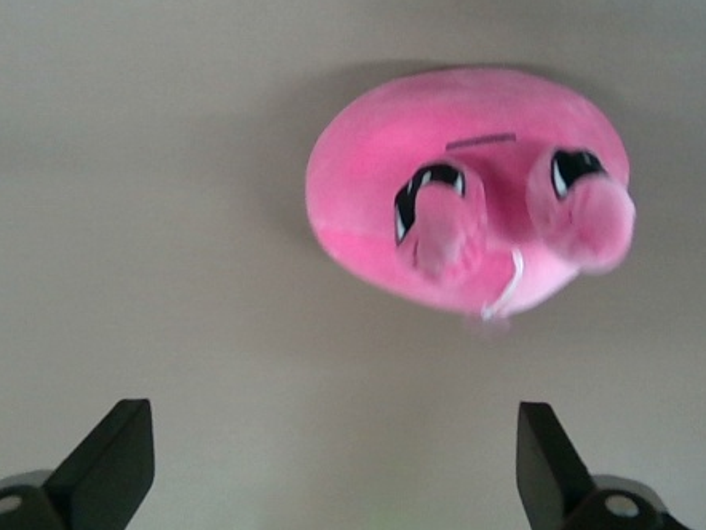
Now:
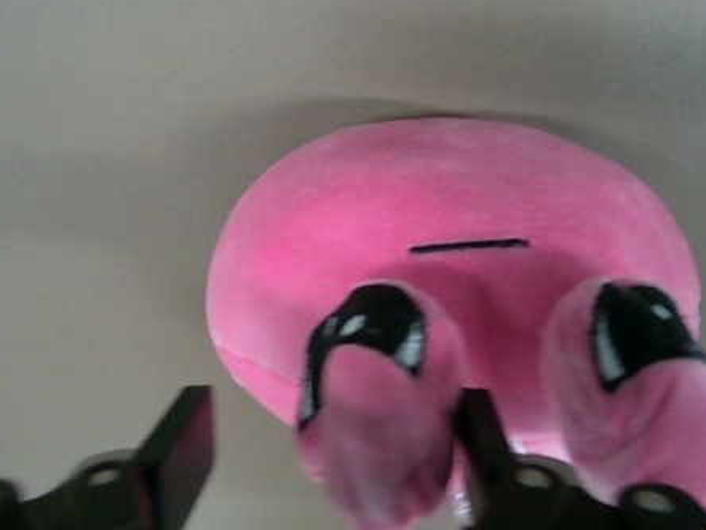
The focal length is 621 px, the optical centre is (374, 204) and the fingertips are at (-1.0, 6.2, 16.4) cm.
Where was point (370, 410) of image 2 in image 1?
[443, 212]
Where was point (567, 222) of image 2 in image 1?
[538, 124]
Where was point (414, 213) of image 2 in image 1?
[446, 124]
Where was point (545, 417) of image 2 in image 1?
[531, 232]
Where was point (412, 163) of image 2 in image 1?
[442, 96]
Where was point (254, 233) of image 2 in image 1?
[343, 151]
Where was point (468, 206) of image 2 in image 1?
[478, 118]
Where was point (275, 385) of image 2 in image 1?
[363, 245]
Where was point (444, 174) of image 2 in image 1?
[462, 101]
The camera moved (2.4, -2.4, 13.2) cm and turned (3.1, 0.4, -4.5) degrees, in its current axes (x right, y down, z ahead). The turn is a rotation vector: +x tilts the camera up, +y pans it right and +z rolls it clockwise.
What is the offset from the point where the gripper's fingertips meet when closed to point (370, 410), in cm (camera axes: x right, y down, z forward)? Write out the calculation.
Same point in image 1: (443, 212)
Lens distortion: small
Without the rotation = (443, 212) rotated by (-3.1, -0.4, 4.5) degrees = (437, 251)
Disparity in y = 251 - 410 = -159 px
Pixels from centre = 251 - 204 = 47 px
Depth = (focal length * move down - pixels from centre * move ahead) / disparity = (621 * (-2.4) - 47 * 13.2) / (-159) = (-1490.4 - 620.4) / (-159) = -2110.8 / (-159) = 13.3 cm
Right of the camera = (x - centre x) * depth / focal length = (370 - 374) * 13.3 / 621 = -0.1 cm
Down from the camera = (y - centre y) * depth / focal length = (410 - 204) * 13.3 / 621 = 4.4 cm
From the fingertips = (right, down, depth) - fingertips = (-0.1, 4.4, 13.3) - (-1.0, 6.2, 16.4) = (0.9, -1.8, -3.1) cm
Would the fingertips close on that exact spot? no
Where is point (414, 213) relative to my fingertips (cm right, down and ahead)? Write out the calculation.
Same point in image 1: (446, 124)
Lens distortion: small
Without the rotation = (446, 124) rotated by (-3.1, -0.4, 4.5) degrees = (446, 164)
Disparity in y = 164 - 213 = -49 px
Pixels from centre = 164 - 204 = -40 px
Depth = (focal length * move down - pixels from centre * move ahead) / disparity = (621 * (-2.4) - (-40) * 13.2) / (-49) = (-1490.4 - (-528)) / (-49) = -962.4 / (-49) = 19.6 cm
Right of the camera = (x - centre x) * depth / focal length = (414 - 374) * 19.6 / 621 = 1.3 cm
Down from the camera = (y - centre y) * depth / focal length = (213 - 204) * 19.6 / 621 = 0.3 cm
From the fingertips = (right, down, depth) - fingertips = (1.3, 0.3, 19.6) - (-1.0, 6.2, 16.4) = (2.3, -5.9, 3.2) cm
Would the fingertips close on that exact spot? no
